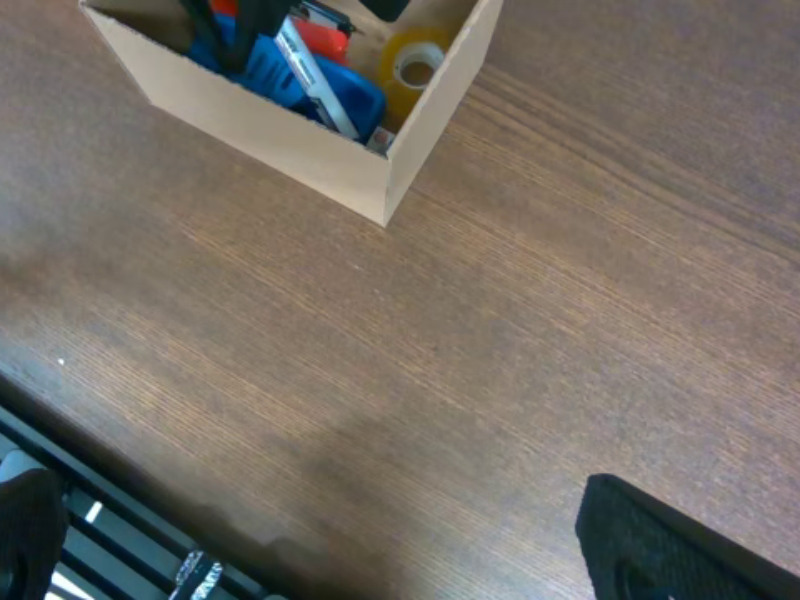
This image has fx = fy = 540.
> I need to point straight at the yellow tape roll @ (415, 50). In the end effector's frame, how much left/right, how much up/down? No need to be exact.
2 inches to the right, then 3 inches up.
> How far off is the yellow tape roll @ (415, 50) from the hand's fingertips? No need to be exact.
13 inches.
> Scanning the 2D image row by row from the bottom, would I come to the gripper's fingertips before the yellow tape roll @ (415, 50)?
Yes.
